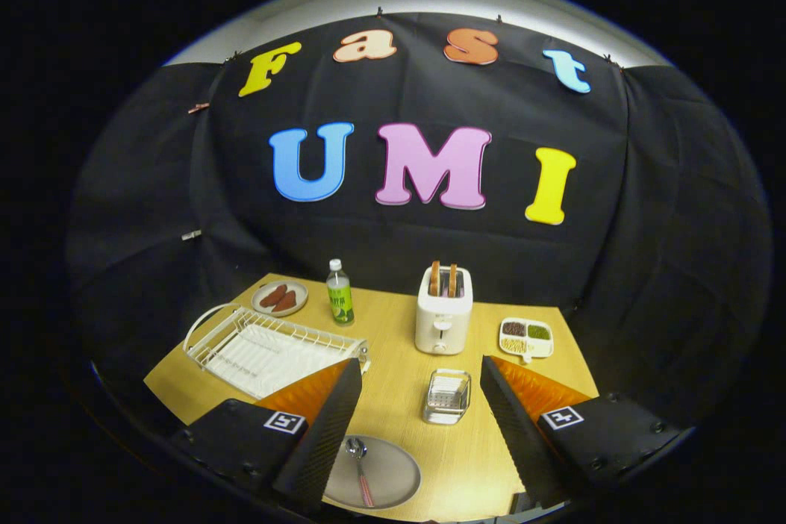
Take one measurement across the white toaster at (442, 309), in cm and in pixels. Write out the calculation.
Real size: about 11.1 cm
Endpoints: (417, 308), (470, 312)
Size in the image = sqrt((470 - 417)^2 + (312 - 308)^2) = 53 px
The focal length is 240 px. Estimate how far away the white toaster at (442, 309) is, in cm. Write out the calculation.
Depth = focal length * real size / size in the image = 240 * 11.1 / 53 = 50.3 cm
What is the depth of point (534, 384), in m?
0.098
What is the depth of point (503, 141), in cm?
63.5
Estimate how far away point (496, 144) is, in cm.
64.1
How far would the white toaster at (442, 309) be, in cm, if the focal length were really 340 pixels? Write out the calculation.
Depth = focal length * real size / size in the image = 340 * 11.1 / 53 = 71.2 cm
